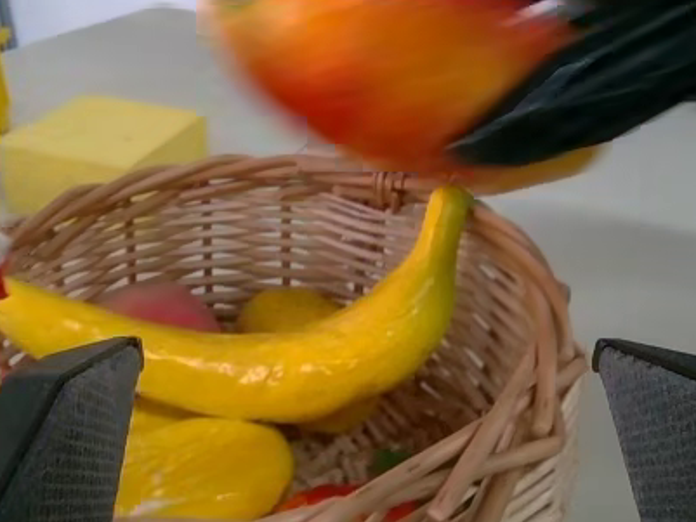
The banana at (275, 358) farther than the spot at pixel (40, 448) by in centimetres? 16.0 cm
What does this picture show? A woven basket holding a banana and other colourful fruit-like items sits on a pale surface, with a blurry red and orange object above it and dark gripper fingers at the edges.
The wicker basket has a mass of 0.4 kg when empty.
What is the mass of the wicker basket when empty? 0.4 kg
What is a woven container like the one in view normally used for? Holding or carrying things
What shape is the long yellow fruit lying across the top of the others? It is long and curved, like a crescent.
